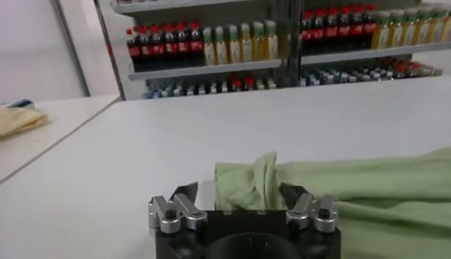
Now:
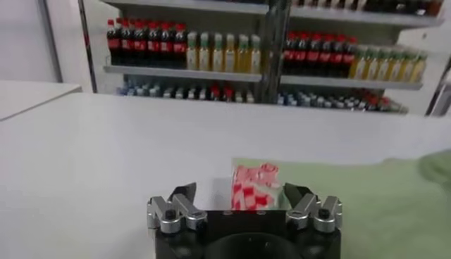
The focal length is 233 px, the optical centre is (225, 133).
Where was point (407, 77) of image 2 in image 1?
[438, 36]
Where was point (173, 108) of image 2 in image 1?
[212, 103]
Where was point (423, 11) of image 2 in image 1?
out of view
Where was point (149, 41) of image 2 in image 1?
[167, 44]
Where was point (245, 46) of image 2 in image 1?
[261, 33]
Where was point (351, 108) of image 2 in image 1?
[378, 78]
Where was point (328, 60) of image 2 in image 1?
[348, 34]
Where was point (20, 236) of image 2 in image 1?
[129, 222]
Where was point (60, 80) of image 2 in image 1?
[88, 94]
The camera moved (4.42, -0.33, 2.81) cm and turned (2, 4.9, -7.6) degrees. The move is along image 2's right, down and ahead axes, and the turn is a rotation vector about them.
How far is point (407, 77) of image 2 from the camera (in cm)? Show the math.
In image 1: (438, 36)
Lens distortion: small
Corrected for the turn = (438, 36) rotated by (-2, -4.9, 7.6) degrees = (411, 77)
Disparity in x = 411 - 407 = 4 px, too small to triangulate
Depth ≈ 138.2 cm
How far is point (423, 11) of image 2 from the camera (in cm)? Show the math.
In image 1: out of view, so can't triangulate
Depth ≈ 130.4 cm
